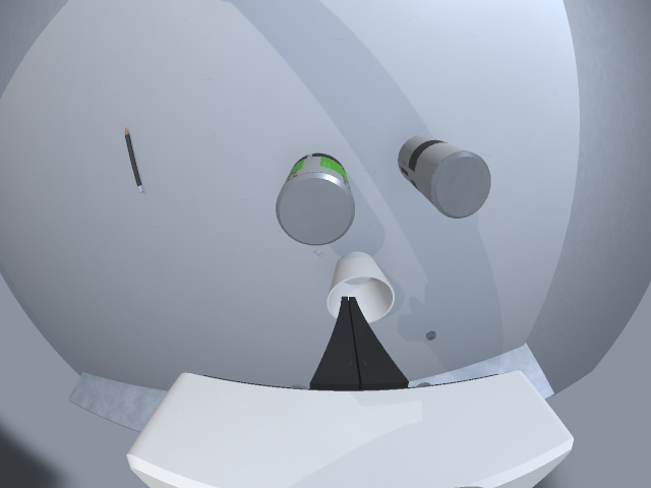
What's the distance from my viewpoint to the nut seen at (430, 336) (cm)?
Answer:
47.1 cm
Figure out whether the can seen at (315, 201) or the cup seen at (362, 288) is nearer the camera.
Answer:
the can
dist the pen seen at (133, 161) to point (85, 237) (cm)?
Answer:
24.9 cm
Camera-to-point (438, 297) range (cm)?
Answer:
43.0 cm
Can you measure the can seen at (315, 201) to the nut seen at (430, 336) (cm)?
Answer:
40.5 cm
